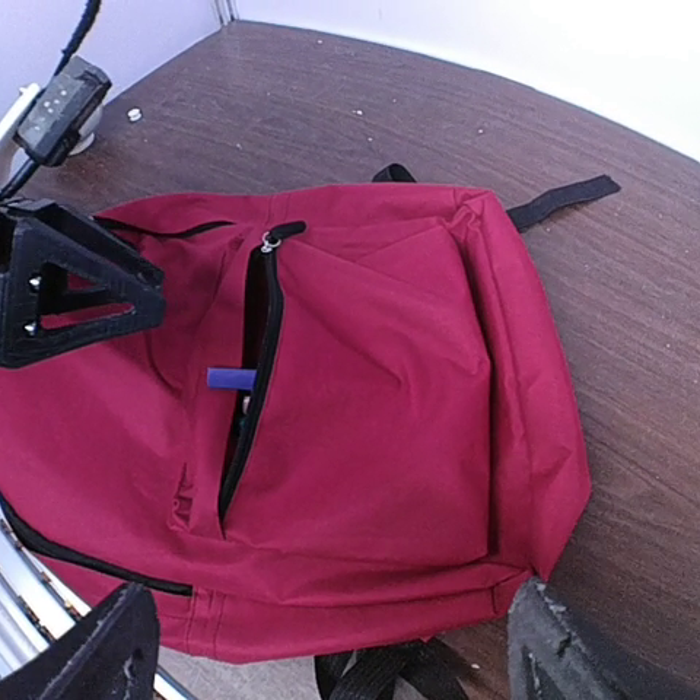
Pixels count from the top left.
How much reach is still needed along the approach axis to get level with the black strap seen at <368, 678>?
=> It's 6.9 centimeters.
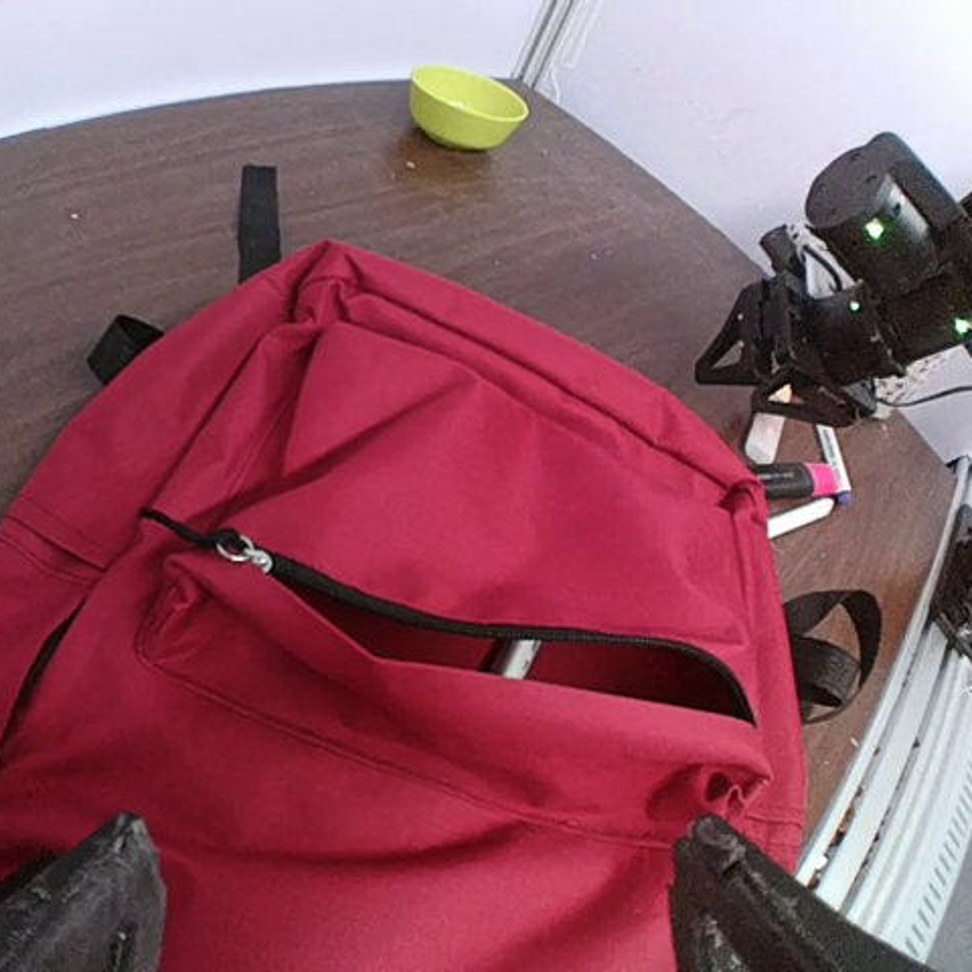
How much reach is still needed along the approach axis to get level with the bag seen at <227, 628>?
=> It's 12.1 centimeters.
